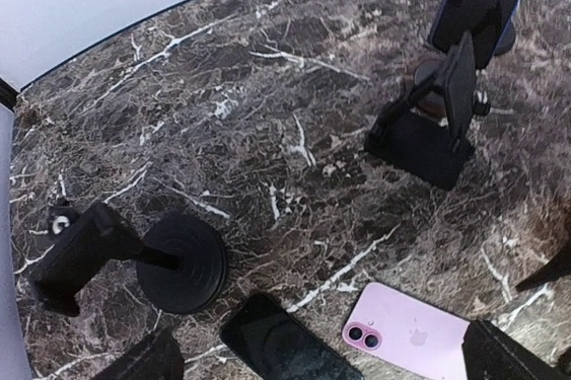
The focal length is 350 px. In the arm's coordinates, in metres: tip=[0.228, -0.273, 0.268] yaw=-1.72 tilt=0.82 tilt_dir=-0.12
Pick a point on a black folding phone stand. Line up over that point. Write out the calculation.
Black folding phone stand: at (181, 258)
Spot straight below the gripper: (333, 316)
Offset right in the image ≈ -0.160 m
Offset up in the image ≈ 0.056 m
Image right, in the arm's axes = (cos(yaw), sin(yaw)) = (cos(-1.72), sin(-1.72)) = (-0.149, -0.989)
Image up, in the arm's axes = (-sin(yaw), cos(yaw)) = (0.989, -0.149)
Move = offset right × image right + offset up × image up = -0.160 × (-0.149, -0.989) + 0.056 × (0.989, -0.149) = (0.079, 0.150) m
Target = tip + move = (0.228, -0.273) + (0.079, 0.150) = (0.307, -0.123) m
Length of the move = √(0.079² + 0.150²) = 0.170 m
Lined up before the move (within 0.02 m)? 0.170 ≥ 0.02, so no
